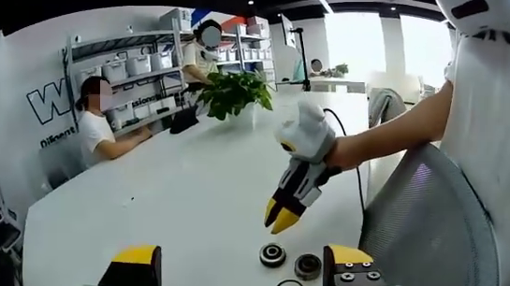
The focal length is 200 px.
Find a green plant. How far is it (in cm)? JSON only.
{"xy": [233, 90], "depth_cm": 87.6}
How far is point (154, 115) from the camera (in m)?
2.279
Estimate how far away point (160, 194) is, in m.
0.532
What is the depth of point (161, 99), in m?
2.604
